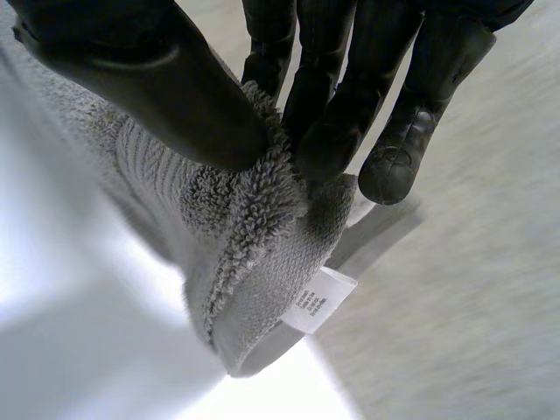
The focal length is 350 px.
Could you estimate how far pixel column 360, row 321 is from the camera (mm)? about 610 millimetres
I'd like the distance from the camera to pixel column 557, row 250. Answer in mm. about 508 millimetres
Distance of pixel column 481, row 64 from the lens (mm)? about 518 millimetres
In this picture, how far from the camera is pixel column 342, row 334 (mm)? about 622 millimetres
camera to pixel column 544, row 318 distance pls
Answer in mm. about 521 millimetres
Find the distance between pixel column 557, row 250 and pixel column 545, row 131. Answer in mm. about 177 millimetres
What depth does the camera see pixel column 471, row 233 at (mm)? about 542 millimetres
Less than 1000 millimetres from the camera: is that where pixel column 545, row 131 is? yes
